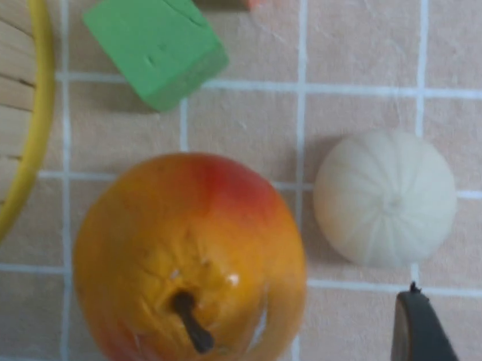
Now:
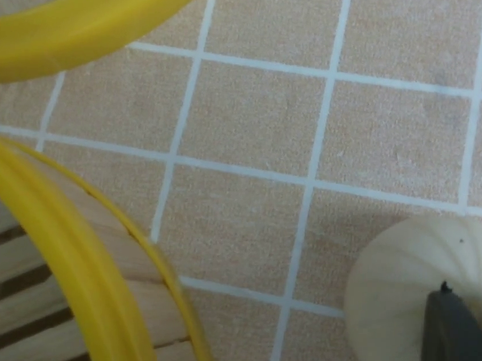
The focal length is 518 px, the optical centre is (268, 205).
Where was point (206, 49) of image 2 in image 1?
out of view
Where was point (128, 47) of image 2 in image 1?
out of view
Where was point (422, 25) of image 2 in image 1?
out of view
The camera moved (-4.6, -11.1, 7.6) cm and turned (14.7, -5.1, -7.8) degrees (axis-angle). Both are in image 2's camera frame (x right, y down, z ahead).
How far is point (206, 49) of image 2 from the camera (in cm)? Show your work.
In image 1: out of view, so can't triangulate
Estimated depth ≈ 19.2 cm
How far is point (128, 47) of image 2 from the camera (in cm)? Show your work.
In image 1: out of view, so can't triangulate
Estimated depth ≈ 19.4 cm
